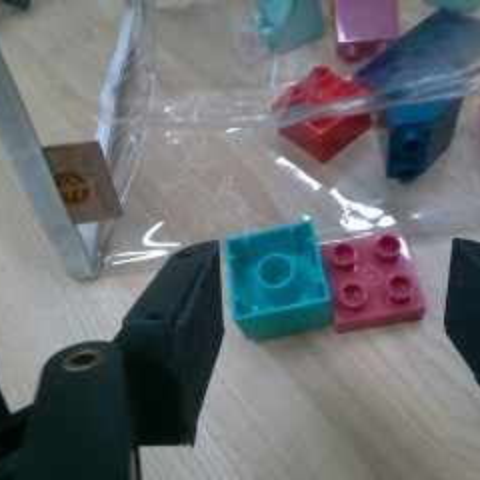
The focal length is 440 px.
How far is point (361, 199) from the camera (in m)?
0.183
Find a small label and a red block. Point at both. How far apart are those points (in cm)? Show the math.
Small label: at (79, 167), depth ≈ 14.8 cm
Red block: at (371, 269), depth ≈ 15.5 cm
Offset in the image plane ≈ 10.7 cm
Depth offset = 15.5 - 14.8 = 0.7 cm
Total distance = √(offset in the image plane² + depth offset²) = √(10.7² + 0.7²) = 10.7 cm
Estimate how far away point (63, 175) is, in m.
0.148
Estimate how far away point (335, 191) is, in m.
0.187
